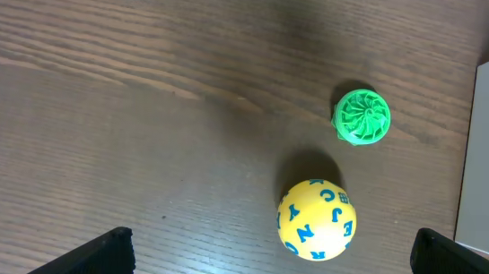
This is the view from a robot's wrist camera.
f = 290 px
**Question:** If detections are sorted by top-left-origin y in ascending order, which comes first, the yellow ball or the green toy?
**Answer:** the green toy

**Question:** If you cropped rows off the bottom of the photo one at a time, which of the yellow ball or the green toy would disappear first?
**Answer:** the yellow ball

